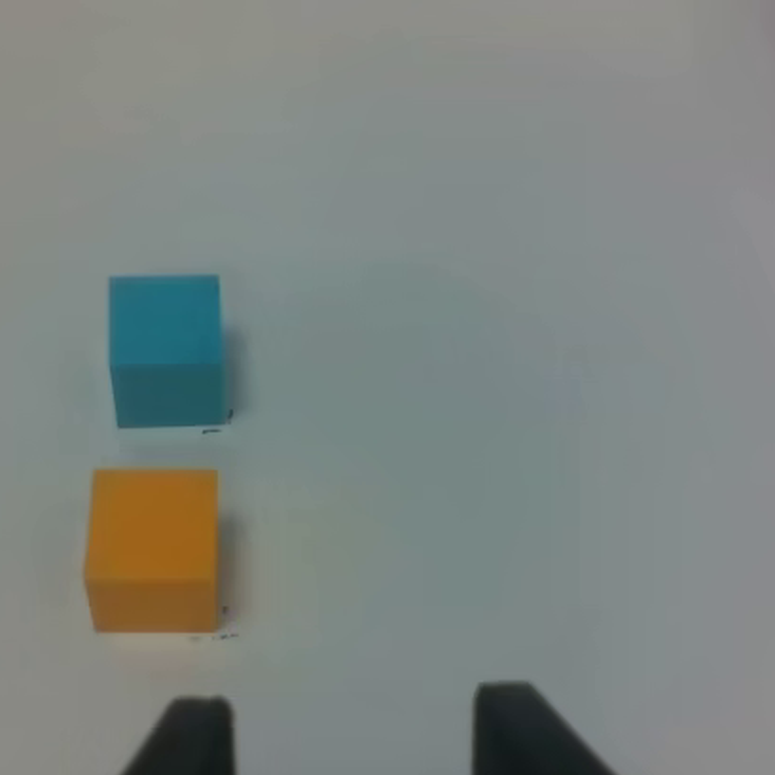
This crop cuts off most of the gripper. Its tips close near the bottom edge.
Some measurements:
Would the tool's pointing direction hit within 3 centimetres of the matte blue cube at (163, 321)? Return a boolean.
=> False
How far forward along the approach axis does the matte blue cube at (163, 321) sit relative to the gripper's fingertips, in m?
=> Approximately 0.30 metres.
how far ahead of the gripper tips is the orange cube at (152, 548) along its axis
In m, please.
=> Approx. 0.22 metres.
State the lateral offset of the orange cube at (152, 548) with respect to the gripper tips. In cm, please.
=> 4 centimetres to the left.
